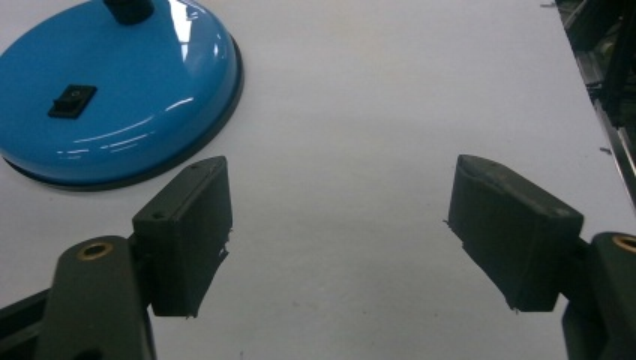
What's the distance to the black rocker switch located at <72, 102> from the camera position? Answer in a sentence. It's roughly 15.7 cm from the lens.
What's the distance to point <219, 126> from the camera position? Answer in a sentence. It's roughly 17.8 cm from the lens.
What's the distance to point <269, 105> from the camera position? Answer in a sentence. It's roughly 18.7 cm from the lens.
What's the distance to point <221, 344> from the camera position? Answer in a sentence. It's roughly 12.5 cm from the lens.
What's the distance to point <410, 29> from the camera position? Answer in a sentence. It's roughly 21.8 cm from the lens.
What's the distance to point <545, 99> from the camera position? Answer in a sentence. It's roughly 18.1 cm from the lens.
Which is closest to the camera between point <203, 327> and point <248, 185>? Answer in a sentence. The closer one is point <203, 327>.
